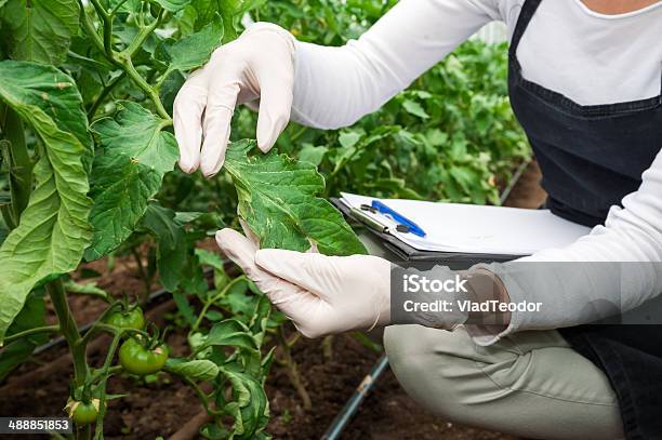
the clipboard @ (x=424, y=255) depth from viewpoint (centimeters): 107.0
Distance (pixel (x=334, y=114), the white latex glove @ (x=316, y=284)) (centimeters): 33.2
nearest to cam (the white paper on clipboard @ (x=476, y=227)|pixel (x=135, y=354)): pixel (x=135, y=354)
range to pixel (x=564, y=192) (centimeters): 128.1
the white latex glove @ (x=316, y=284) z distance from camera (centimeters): 98.2
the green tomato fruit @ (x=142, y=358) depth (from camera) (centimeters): 100.6
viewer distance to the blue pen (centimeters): 118.7
